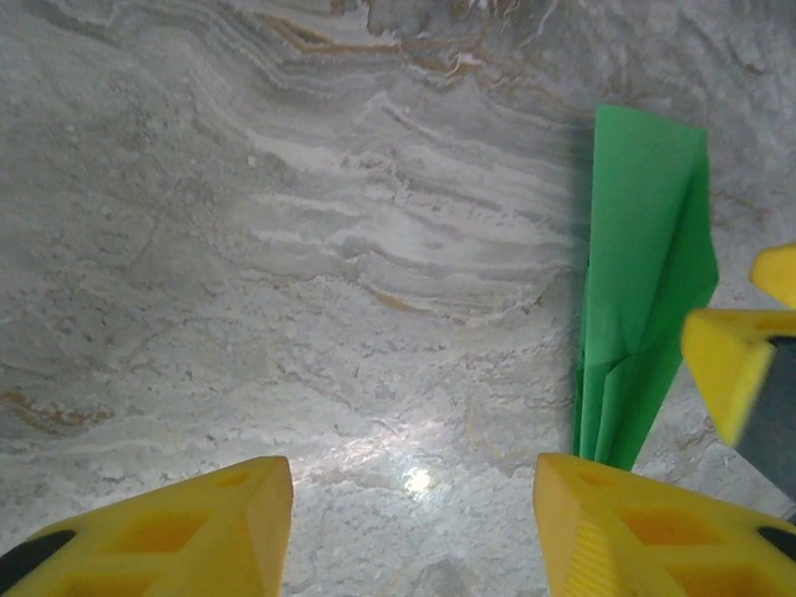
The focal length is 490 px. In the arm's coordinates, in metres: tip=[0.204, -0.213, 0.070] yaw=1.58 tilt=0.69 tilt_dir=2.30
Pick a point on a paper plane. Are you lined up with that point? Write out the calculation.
Paper plane: pixel (641, 287)
Where the gripper would land, going straight down: (306, 416)
Offset right in the picture ≈ 0.144 m
Offset up in the picture ≈ 0.038 m
Picture right, in the arm's axes = (cos(yaw), sin(yaw)) = (cos(1.58), sin(1.58)) = (-0.009, 1.000)
Picture up, in the arm's axes = (-sin(yaw), cos(yaw)) = (-1.000, -0.009)
Move = offset right × picture right + offset up × picture up = 0.144 × (-0.009, 1.000) + 0.038 × (-1.000, -0.009) = (-0.039, 0.144) m
Target = tip + move = (0.204, -0.213) + (-0.039, 0.144) = (0.165, -0.069) m
Distance to move = √((-0.039)² + 0.144²) = 0.149 m
Lined up (within 0.02 m)? 0.149 ≥ 0.02, so no
